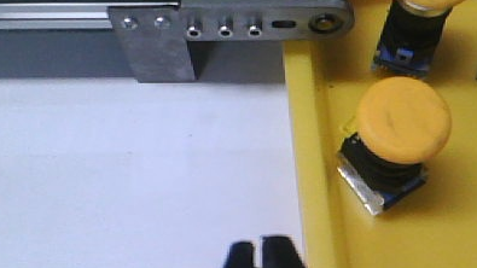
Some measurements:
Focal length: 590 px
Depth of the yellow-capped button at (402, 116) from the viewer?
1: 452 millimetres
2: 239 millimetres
2
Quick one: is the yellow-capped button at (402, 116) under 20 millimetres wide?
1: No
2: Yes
1
